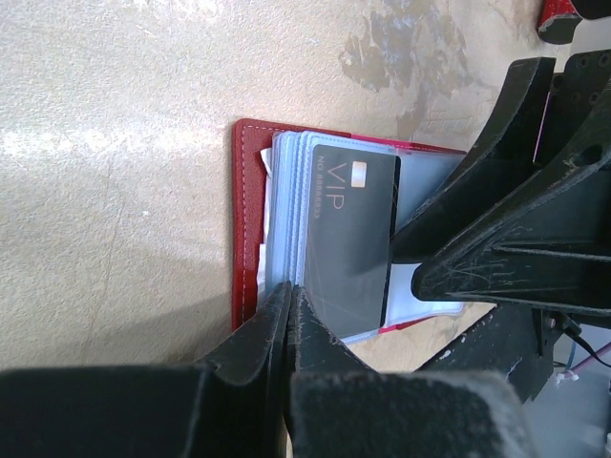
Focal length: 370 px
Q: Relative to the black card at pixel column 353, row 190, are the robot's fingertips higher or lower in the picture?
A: lower
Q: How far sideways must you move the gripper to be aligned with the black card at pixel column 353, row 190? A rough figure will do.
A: 3 cm right
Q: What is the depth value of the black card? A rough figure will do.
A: about 16 cm
